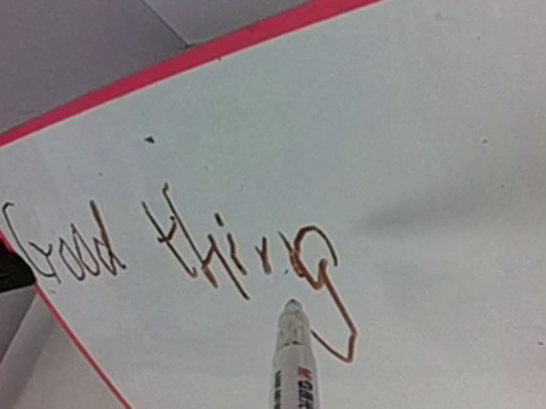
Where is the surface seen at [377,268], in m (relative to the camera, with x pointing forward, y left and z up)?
(0.191, -0.034, -0.021)

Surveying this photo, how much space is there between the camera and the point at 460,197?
15.9 cm

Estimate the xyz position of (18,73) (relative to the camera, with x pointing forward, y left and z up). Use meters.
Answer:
(0.746, 0.348, 0.172)

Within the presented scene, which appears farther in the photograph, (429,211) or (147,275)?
(147,275)

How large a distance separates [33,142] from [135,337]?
0.400 ft

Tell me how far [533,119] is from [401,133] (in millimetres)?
37

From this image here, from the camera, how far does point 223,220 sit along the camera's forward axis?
218mm

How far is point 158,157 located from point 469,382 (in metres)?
0.140

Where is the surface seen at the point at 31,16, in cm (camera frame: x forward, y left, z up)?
(75.0, 33.6, 25.3)

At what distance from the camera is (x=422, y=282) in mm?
184

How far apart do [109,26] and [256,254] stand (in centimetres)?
71.4

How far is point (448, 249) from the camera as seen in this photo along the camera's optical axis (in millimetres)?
172

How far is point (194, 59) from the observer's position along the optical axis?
0.597ft

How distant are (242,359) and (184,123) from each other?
0.406 ft

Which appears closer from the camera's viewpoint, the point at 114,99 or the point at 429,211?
the point at 429,211

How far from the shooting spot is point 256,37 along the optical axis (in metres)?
0.164

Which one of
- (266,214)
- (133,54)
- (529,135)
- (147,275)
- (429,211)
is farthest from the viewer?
(133,54)

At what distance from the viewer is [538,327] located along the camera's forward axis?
17.1cm

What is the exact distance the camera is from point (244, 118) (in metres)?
0.183

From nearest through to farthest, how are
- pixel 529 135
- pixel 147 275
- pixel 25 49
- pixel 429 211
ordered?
1. pixel 529 135
2. pixel 429 211
3. pixel 147 275
4. pixel 25 49

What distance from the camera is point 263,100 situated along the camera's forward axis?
0.578 feet

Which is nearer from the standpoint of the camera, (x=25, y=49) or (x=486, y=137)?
(x=486, y=137)

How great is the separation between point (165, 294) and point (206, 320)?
2.3 centimetres
